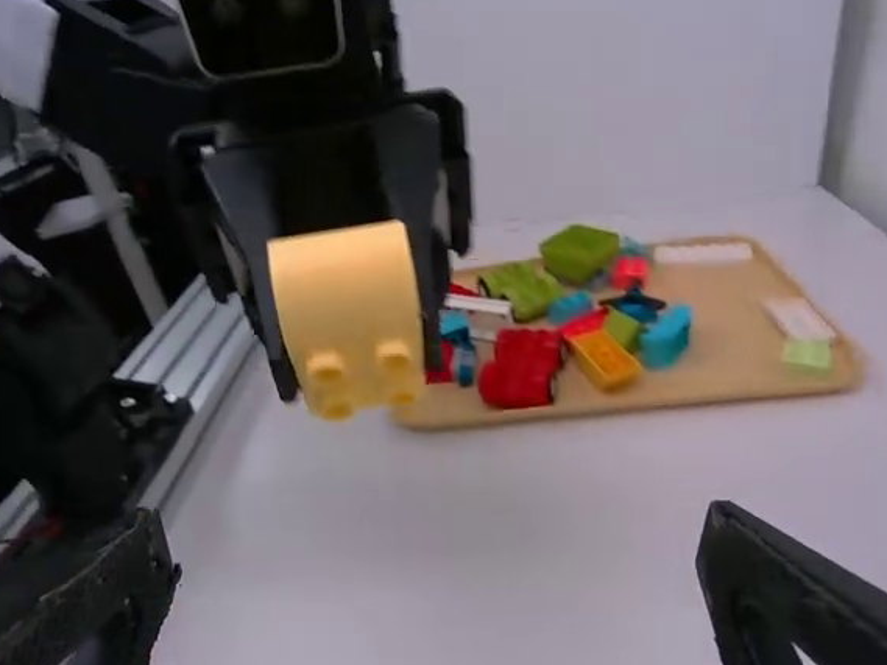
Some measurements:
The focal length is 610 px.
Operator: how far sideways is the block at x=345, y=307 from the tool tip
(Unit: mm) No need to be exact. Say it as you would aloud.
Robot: left: twenty millimetres
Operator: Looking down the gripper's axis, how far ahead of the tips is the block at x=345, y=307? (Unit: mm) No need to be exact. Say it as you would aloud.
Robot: fifty-one millimetres
